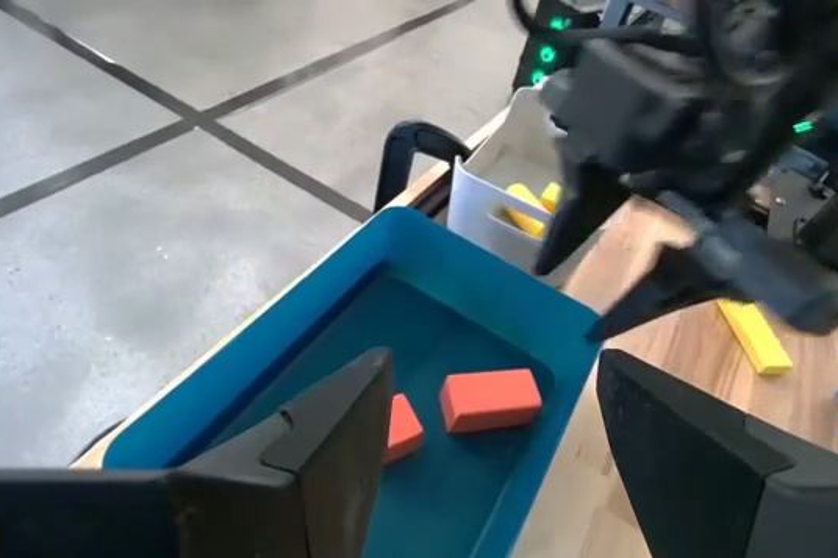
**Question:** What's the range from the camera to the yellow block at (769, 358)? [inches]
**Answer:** Around 17.2 in.

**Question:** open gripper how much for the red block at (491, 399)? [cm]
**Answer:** Around 3.7 cm.

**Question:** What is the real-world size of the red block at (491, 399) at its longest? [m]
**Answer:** Around 0.065 m.

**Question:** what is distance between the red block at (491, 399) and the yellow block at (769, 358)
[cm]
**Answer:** Around 27.2 cm.

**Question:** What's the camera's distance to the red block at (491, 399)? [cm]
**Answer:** Around 33.2 cm.

